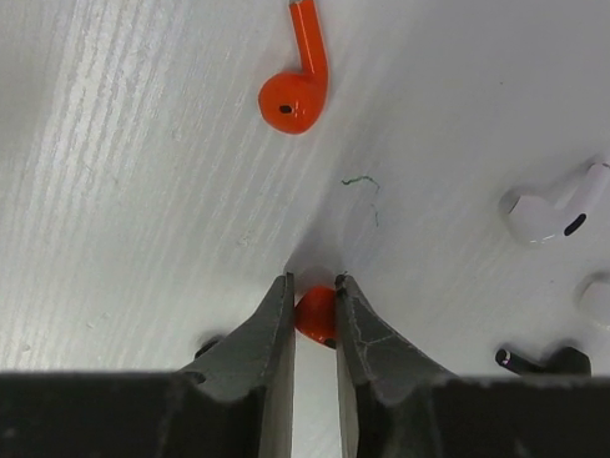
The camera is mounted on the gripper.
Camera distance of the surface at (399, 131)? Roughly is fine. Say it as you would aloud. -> One hundred thirty-three millimetres.
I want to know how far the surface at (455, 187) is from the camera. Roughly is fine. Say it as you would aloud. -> One hundred forty millimetres.
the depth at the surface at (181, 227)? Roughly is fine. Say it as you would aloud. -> One hundred forty-four millimetres.
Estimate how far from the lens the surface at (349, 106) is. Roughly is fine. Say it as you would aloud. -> One hundred thirty millimetres.
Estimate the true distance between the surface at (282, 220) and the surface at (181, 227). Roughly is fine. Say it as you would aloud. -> Thirty millimetres.
